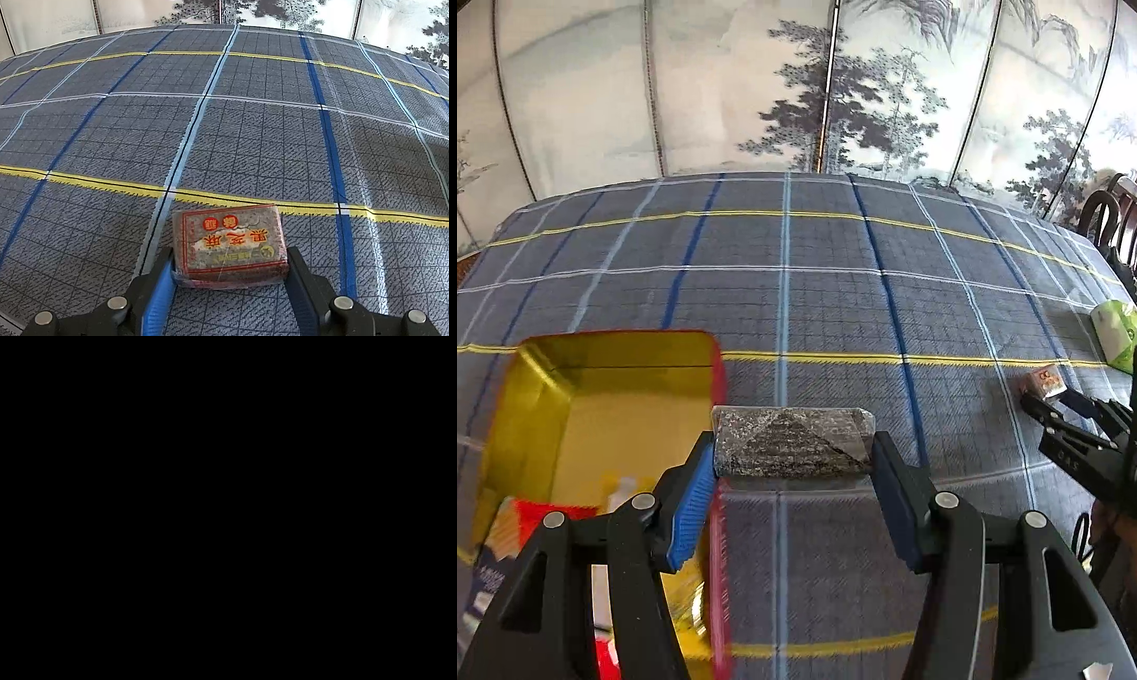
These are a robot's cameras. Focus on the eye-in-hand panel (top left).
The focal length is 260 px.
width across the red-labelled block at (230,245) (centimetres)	4.8
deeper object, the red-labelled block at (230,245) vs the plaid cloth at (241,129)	plaid cloth
